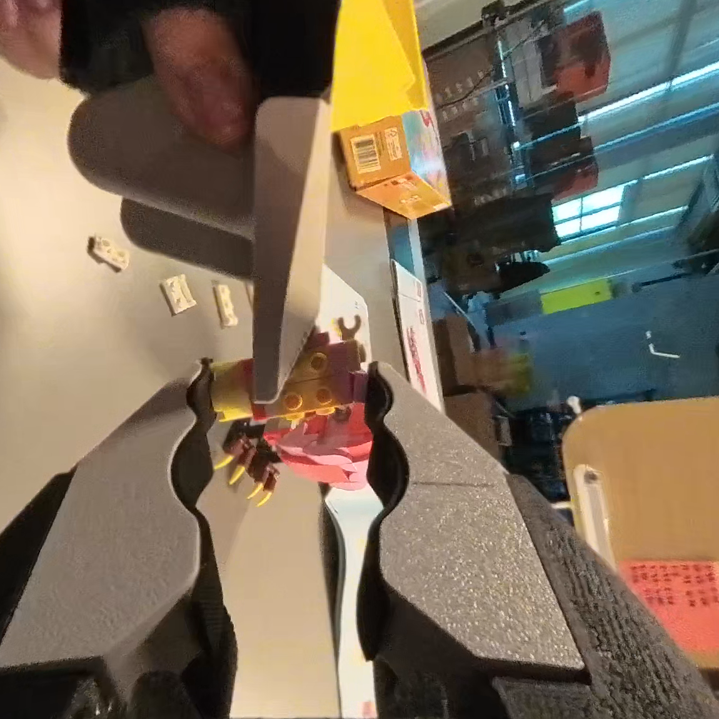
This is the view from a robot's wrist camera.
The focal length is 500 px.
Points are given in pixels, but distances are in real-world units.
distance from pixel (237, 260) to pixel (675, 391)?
6054 millimetres.
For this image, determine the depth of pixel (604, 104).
5331 millimetres.
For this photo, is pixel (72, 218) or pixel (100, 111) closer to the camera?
Pixel (100, 111).
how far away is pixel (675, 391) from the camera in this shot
5371 millimetres.
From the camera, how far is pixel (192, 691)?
184 millimetres.
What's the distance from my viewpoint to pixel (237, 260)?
151 millimetres.
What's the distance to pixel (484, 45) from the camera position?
3702 millimetres.
